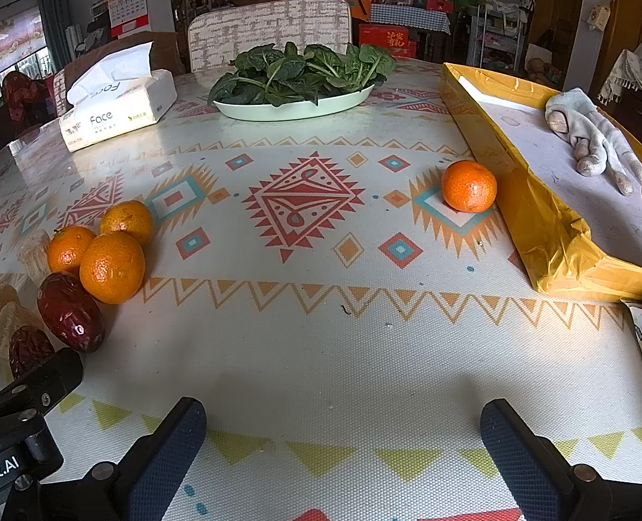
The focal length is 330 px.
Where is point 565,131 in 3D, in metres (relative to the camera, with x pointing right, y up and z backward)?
(0.256, 0.151, -0.264)

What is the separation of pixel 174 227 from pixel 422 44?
10.175 feet

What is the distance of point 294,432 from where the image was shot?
4.09 inches

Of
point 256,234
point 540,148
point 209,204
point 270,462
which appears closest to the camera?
point 270,462

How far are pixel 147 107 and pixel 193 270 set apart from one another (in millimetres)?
270

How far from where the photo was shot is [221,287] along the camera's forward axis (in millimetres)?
152

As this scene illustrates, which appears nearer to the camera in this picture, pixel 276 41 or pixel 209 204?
pixel 209 204

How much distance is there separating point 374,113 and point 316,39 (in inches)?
22.26

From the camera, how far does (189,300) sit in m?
0.15

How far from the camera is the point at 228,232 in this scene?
180mm

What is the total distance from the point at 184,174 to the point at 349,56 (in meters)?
0.18

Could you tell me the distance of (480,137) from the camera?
0.21 metres

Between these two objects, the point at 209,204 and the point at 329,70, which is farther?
the point at 329,70

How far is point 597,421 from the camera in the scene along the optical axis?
3.53 inches

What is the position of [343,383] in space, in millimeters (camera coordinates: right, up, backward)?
(8, -45, -116)

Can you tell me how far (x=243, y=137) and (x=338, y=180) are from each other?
0.366 feet

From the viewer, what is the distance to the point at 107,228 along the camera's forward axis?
0.500 feet

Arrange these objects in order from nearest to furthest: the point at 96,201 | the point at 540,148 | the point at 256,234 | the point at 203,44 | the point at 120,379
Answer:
the point at 120,379 → the point at 256,234 → the point at 96,201 → the point at 540,148 → the point at 203,44

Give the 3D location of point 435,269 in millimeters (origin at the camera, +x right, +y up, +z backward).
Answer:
(55, -3, -153)

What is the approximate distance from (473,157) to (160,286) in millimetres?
236

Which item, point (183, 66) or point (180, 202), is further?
point (183, 66)

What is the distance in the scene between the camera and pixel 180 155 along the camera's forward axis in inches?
10.15

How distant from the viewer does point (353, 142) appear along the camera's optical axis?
0.25 m
